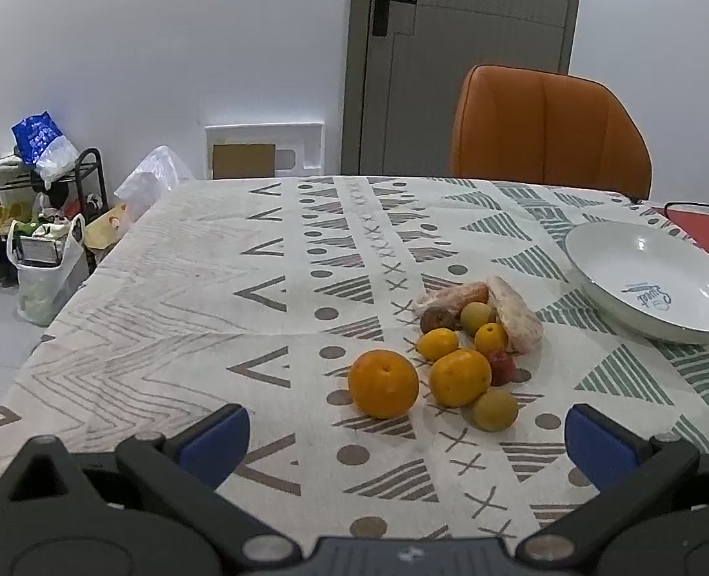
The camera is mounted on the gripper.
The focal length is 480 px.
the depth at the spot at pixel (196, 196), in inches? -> 22.9 in
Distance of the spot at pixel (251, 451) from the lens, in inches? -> 9.9 in
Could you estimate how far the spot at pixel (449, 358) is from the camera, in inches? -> 11.1 in
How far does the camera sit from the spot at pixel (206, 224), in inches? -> 19.9 in
